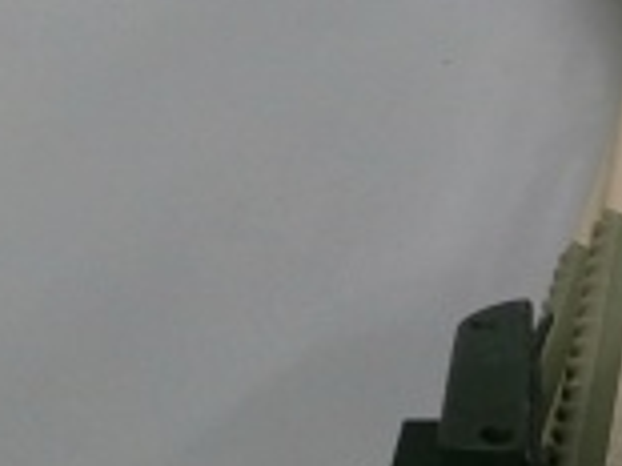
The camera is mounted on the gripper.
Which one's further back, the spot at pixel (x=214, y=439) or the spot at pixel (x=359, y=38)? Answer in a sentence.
Out of the spot at pixel (x=214, y=439) and the spot at pixel (x=359, y=38), the one further from the camera is the spot at pixel (x=359, y=38).

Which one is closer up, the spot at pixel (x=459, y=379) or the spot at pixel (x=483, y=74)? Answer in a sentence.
Comparing the spot at pixel (x=459, y=379) with the spot at pixel (x=483, y=74), the nearer to the camera is the spot at pixel (x=459, y=379).

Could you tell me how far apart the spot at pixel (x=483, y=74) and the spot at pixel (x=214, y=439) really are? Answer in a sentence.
The spot at pixel (x=483, y=74) and the spot at pixel (x=214, y=439) sit about 6.9 cm from each other.

